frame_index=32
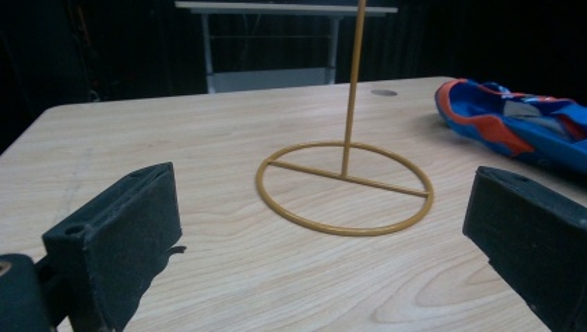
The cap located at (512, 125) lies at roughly 316 mm from the camera.
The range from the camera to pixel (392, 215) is 238 mm.
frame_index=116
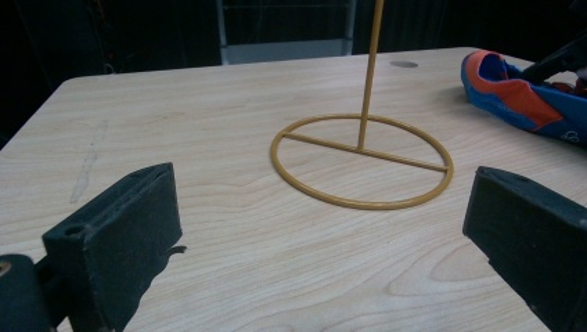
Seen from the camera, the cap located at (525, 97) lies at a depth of 317 mm.
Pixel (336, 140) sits 298 mm from the camera.
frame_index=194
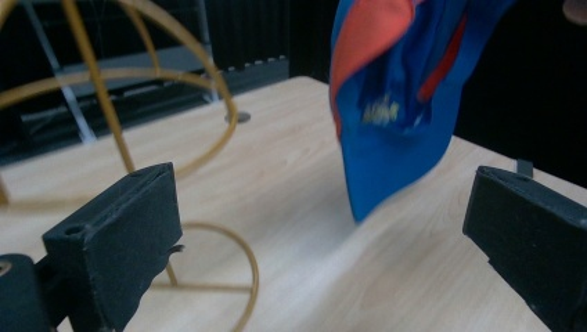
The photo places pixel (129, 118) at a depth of 1811 mm.
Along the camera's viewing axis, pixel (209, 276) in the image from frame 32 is 182 mm out.
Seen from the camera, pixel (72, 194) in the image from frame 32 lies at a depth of 255 mm.
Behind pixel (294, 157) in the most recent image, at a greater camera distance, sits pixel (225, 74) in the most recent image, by 1973 mm.
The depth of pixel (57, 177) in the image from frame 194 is 423 mm.
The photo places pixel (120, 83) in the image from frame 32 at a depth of 1738 mm.
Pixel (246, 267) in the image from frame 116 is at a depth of 171 mm.
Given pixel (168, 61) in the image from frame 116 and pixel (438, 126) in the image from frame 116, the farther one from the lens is pixel (168, 61) in the image from frame 116.
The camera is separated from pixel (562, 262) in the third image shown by 66 mm.
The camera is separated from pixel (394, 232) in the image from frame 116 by 194 mm.
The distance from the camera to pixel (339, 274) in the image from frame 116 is 168 mm.
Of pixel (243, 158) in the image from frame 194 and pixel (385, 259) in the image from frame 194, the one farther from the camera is pixel (243, 158) in the image from frame 194.
